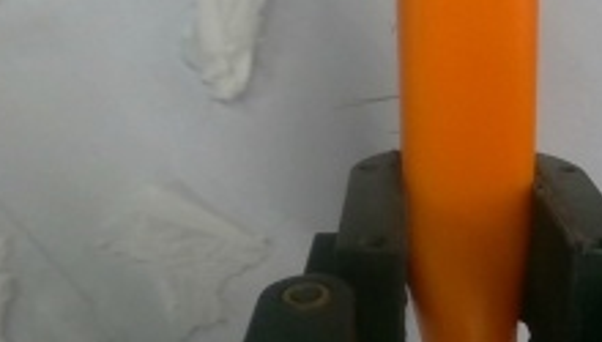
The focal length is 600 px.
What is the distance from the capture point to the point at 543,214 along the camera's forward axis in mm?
83

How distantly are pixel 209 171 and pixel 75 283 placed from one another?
0.052 m

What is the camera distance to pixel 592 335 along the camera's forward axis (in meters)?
0.071

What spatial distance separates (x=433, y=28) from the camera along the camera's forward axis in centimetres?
8.4

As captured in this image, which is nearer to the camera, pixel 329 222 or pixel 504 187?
pixel 504 187

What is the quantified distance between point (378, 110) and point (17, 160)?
0.116 metres

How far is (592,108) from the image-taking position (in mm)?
198

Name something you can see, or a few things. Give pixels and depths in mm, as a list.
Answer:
- orange brush (466, 47): 83 mm

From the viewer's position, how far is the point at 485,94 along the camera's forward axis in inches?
3.31

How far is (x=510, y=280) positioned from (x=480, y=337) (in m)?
0.010

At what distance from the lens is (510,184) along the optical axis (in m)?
0.087

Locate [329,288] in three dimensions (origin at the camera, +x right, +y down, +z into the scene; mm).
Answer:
(4, 15, 74)

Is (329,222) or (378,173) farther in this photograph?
(329,222)

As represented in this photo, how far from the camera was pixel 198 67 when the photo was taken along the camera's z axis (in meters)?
0.207

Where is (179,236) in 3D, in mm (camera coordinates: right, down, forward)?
(-37, 21, 197)

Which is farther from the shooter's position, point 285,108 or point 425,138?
point 285,108

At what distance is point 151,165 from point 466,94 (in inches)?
5.43

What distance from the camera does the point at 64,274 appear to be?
19.8 centimetres
